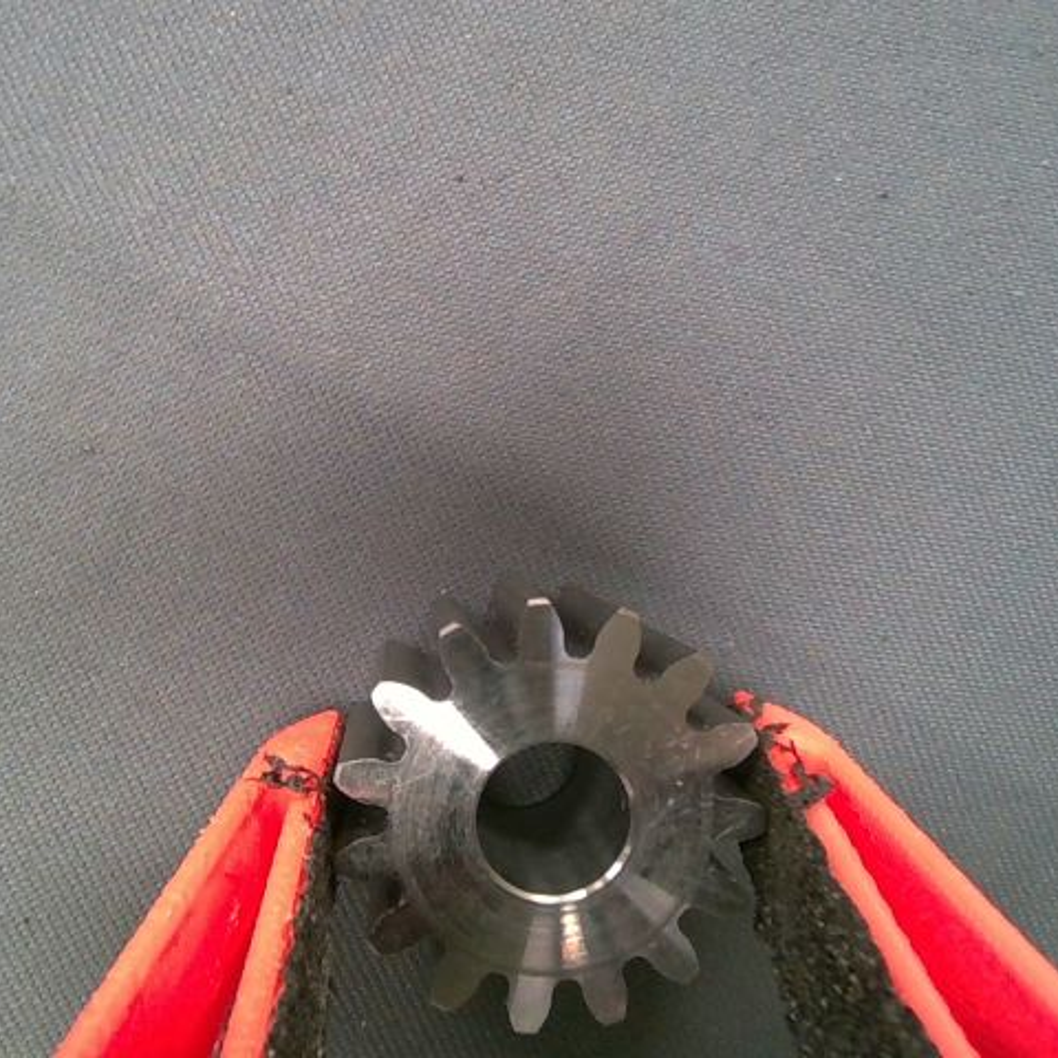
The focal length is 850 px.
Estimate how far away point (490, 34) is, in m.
0.100
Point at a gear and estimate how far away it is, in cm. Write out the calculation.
Pixel: (549, 876)
Edge pixels: (335, 777), (738, 851)
Size in pixels = √((738 - 335)² + (851 - 777)²) = 410 px
Actual size ≈ 4.0 cm
Depth = focal length × actual size / size in pixels = 850 × 4.0 / 410 = 8.3 cm
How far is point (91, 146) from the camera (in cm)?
9.5
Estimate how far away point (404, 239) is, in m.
0.100
